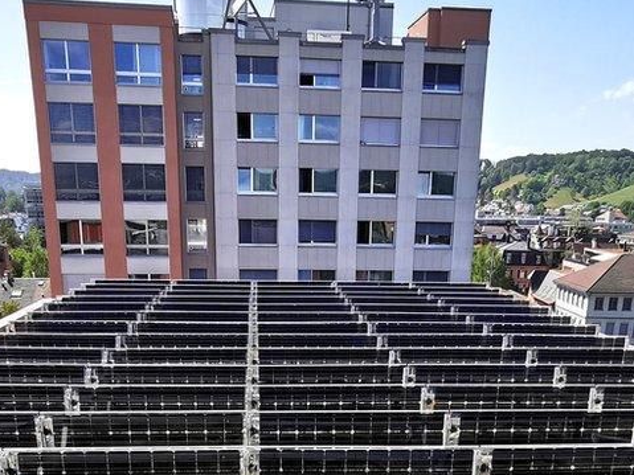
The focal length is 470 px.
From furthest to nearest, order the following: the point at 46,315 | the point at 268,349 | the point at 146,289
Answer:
the point at 146,289 > the point at 46,315 > the point at 268,349

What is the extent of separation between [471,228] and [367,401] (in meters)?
24.9

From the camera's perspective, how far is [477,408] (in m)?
10.0

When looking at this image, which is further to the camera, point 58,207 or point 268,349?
point 58,207

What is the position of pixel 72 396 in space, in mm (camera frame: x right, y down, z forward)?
(-4934, 3227, 9576)

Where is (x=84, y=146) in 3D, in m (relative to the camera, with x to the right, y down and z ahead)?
(-14.94, -5.84, 31.17)

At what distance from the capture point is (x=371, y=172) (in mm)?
32213

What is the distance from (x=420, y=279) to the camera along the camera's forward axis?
111 feet

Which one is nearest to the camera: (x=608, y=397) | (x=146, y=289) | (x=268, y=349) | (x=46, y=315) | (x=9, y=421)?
(x=9, y=421)

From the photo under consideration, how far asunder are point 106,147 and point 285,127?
11.6 m

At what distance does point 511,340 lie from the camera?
14774 mm

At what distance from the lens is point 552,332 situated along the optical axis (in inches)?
628

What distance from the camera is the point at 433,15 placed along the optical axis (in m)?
33.8

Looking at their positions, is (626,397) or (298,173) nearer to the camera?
(626,397)

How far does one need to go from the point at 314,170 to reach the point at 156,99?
36.5 feet

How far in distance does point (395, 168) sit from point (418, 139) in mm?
2533

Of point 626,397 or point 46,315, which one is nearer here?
point 626,397

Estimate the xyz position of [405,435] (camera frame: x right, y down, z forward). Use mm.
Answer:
(1752, 3891, 8945)

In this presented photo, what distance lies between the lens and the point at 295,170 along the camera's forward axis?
105 feet

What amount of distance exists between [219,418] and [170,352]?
4.58m

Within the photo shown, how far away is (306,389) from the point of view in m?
9.90

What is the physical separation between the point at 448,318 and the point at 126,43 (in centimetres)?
2621

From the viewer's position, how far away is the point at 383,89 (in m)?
31.5
